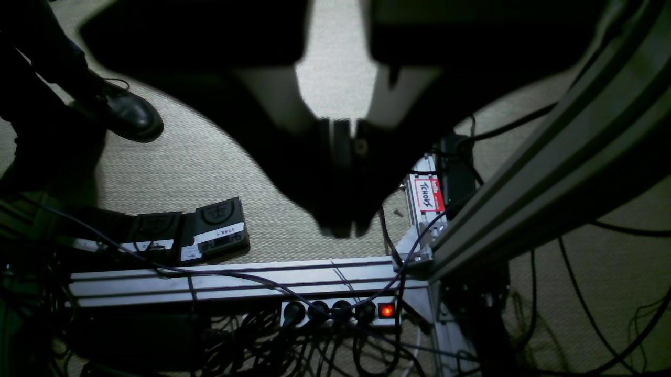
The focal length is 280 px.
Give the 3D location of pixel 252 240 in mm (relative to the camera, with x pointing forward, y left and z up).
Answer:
(590, 174, -109)

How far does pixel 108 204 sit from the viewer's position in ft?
2.07

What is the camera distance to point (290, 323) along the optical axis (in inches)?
18.93

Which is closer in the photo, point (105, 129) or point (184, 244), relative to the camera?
point (184, 244)

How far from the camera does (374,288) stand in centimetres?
50.0

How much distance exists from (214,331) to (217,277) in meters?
0.09

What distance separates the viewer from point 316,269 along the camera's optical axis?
19.98 inches

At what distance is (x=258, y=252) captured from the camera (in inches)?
22.75

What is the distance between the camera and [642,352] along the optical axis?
0.52m

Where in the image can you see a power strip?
[341,311]

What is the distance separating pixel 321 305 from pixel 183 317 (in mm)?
229

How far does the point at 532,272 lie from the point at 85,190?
39.70 inches

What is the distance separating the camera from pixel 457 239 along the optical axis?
396mm

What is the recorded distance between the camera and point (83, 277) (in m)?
0.49

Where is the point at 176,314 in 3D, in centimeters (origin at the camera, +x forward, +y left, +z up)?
(47.4, 26.6, -21.1)

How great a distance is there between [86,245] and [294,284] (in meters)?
0.39

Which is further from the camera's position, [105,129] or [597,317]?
[105,129]
